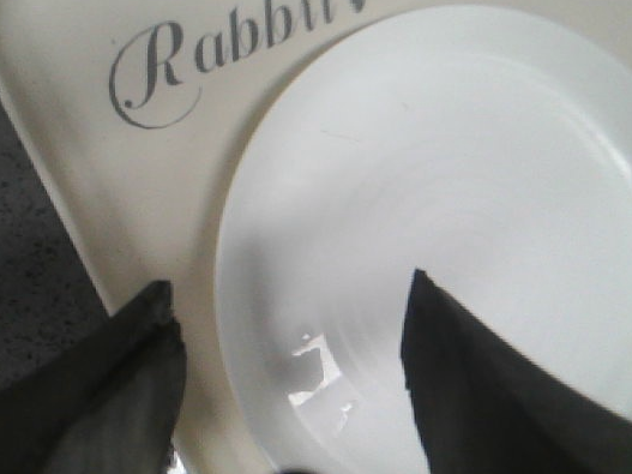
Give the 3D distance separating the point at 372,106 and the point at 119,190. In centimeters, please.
It's about 8.9 cm.
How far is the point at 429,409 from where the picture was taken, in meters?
0.111 m from the camera.
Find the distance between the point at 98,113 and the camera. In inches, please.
Approximately 7.2 in.
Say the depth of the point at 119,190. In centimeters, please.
The point at 119,190 sits about 18.3 cm away.
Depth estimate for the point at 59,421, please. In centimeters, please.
7.1 cm from the camera.
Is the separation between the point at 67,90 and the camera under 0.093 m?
no
